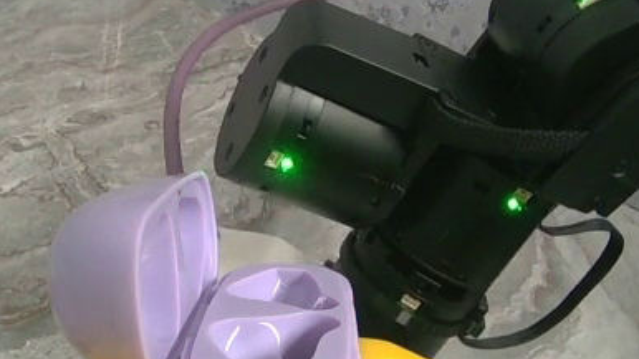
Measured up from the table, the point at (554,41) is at 258 millimeters.
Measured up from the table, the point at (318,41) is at 238 millimeters.
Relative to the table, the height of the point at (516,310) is 0 millimeters.
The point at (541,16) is 261 millimeters above the table.
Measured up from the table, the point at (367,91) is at 227 millimeters.
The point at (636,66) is 258 millimeters above the table.
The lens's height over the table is 322 millimeters.
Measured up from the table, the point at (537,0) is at 263 millimeters.
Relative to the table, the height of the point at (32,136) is 0 millimeters.
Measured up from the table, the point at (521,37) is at 253 millimeters.
